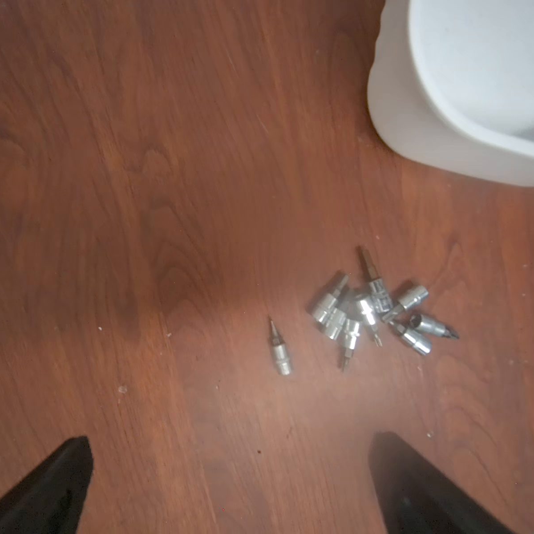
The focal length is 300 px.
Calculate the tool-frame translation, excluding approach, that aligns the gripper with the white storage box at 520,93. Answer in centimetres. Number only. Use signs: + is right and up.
[18.8, 9.8]
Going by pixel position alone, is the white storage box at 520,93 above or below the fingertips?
above
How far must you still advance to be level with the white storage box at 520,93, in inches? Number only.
6.4
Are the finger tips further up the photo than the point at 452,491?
yes
